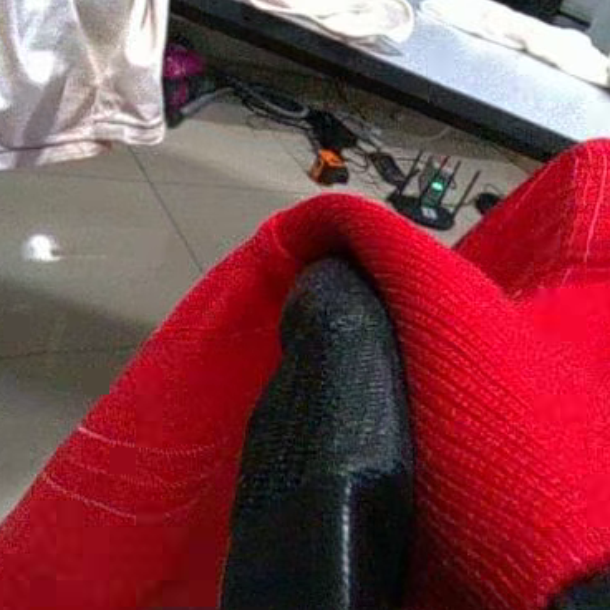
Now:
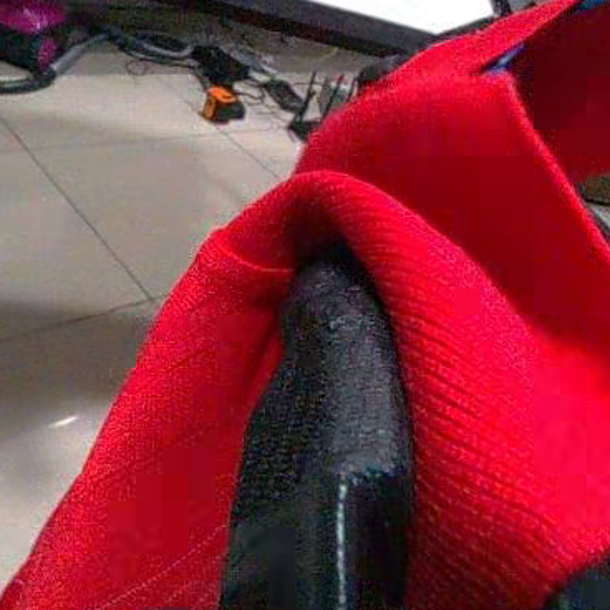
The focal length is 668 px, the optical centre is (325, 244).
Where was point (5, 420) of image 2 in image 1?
hidden
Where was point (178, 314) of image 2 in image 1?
on the gripper
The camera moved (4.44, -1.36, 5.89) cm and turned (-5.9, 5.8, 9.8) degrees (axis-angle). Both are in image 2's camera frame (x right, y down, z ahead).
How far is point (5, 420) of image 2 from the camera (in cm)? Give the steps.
Same point in image 1: hidden, so can't triangulate
Estimated depth ≈ 90.4 cm
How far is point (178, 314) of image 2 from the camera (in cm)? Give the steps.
Same point in image 1: it moves with the camera, so can't triangulate
Estimated depth ≈ 9.9 cm
